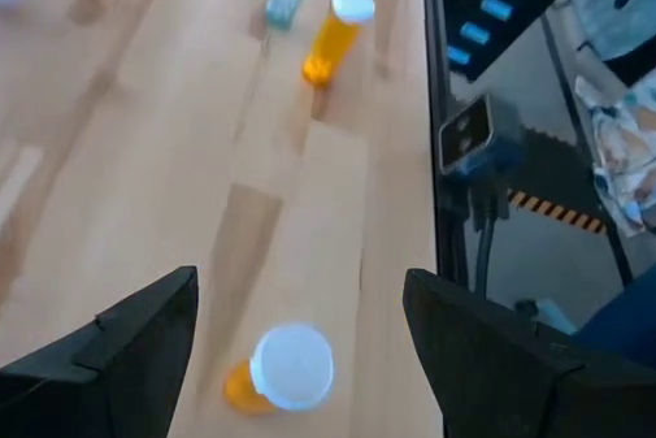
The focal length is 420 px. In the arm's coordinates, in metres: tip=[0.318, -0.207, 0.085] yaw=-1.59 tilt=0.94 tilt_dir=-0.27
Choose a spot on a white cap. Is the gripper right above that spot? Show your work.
White cap: at (276, 369)
Where the gripper would land: (219, 369)
Error right in the image ≈ 0.003 m
Error up in the image ≈ -0.012 m
Image right, in the arm's axes = (cos(yaw), sin(yaw)) = (cos(-1.59), sin(-1.59)) = (-0.019, -1.000)
Image up, in the arm's axes = (-sin(yaw), cos(yaw)) = (1.000, -0.019)
Move = error right × image right + error up × image up = 0.003 × (-0.019, -1.000) + (-0.012) × (1.000, -0.019) = (-0.012, -0.003) m
Goal = tip + move = (0.318, -0.207) + (-0.012, -0.003) = (0.306, -0.210) m
Distance to move = √((-0.012)² + (-0.003)²) = 0.012 m
Lined up (within 0.02 m)? 0.012 < 0.02, so yes
